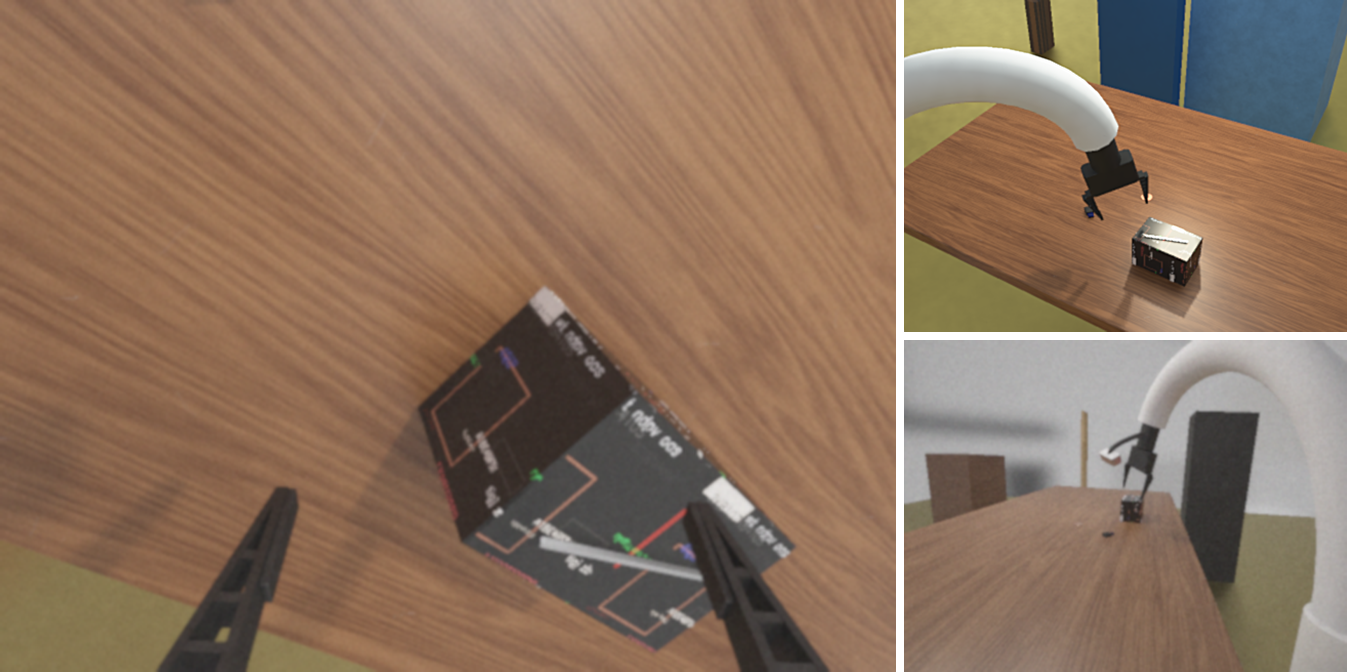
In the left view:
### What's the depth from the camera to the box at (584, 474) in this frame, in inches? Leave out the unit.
6.9

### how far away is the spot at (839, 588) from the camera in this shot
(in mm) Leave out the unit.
381

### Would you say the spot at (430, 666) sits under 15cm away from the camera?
No.

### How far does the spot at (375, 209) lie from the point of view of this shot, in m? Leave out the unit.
0.195

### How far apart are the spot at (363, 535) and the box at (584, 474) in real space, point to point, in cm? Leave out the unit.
12.6

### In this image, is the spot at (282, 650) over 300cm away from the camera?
No.

